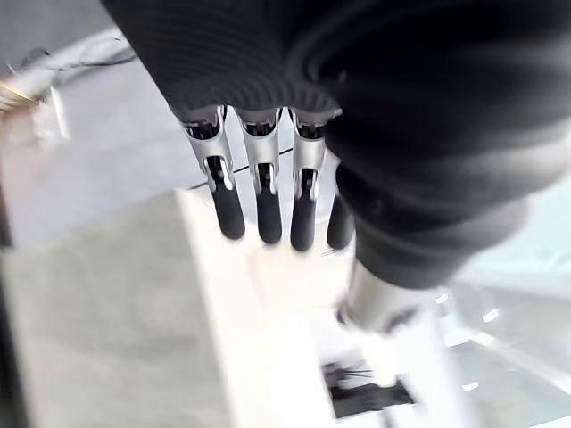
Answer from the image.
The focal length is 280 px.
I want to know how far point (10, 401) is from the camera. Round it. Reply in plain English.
The range from the camera to point (10, 401) is 22 cm.

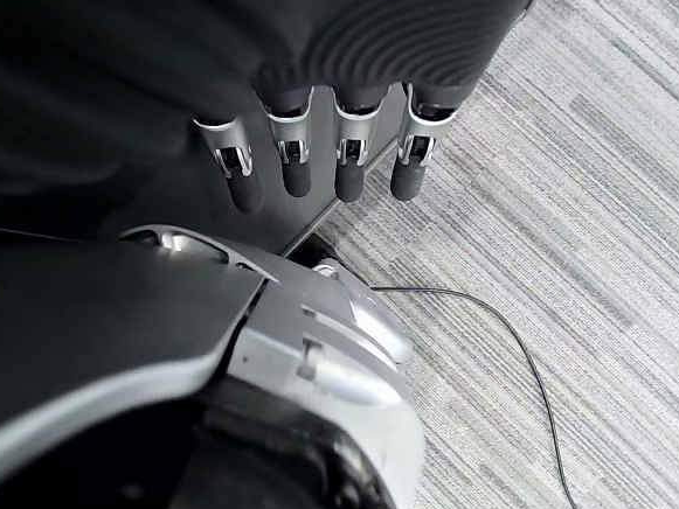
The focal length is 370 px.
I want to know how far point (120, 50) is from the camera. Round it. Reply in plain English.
The range from the camera to point (120, 50) is 7 cm.

